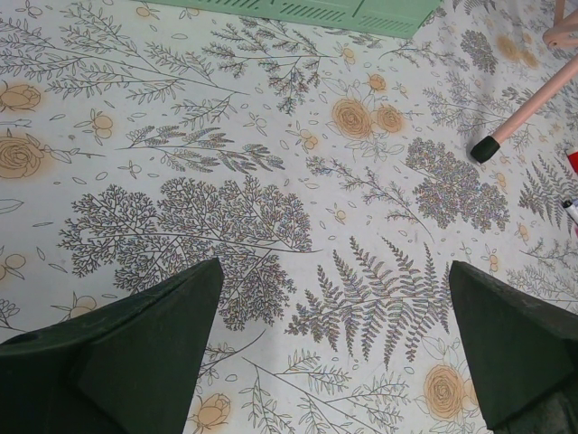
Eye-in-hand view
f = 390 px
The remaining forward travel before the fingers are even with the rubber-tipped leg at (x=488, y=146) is 22 centimeters.
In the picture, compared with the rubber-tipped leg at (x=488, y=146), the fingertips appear lower.
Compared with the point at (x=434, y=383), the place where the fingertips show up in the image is higher.
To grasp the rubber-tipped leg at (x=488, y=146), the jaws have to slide right.
